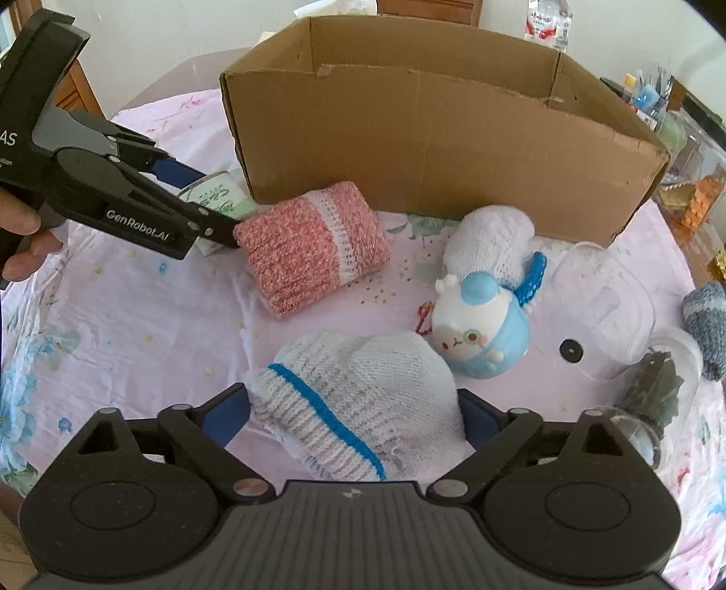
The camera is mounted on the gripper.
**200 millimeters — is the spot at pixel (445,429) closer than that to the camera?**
yep

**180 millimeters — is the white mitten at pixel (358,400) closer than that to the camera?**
yep

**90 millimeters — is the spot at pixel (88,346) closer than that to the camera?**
nope

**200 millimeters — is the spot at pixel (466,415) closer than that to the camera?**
yep

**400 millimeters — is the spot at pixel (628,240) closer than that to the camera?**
yep

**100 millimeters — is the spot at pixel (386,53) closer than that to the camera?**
nope

